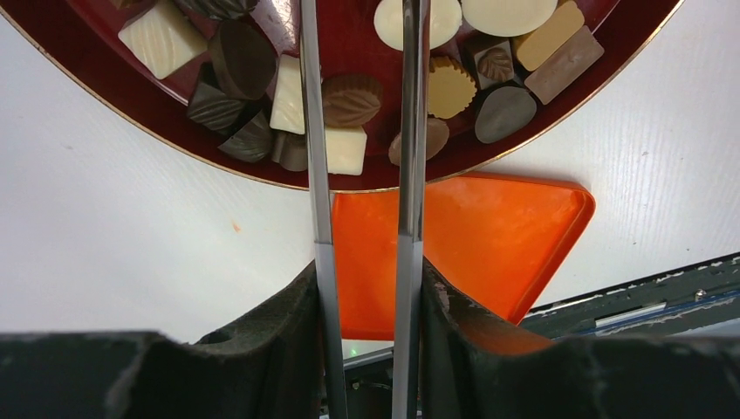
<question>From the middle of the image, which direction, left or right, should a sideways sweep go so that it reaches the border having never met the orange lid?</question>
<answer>Left.</answer>
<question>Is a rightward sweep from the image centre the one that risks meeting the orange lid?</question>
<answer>Yes.</answer>
